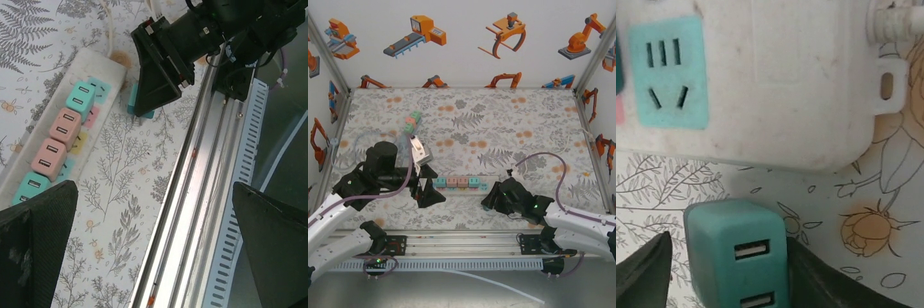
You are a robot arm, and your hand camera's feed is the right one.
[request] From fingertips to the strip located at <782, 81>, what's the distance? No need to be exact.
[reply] 7 cm
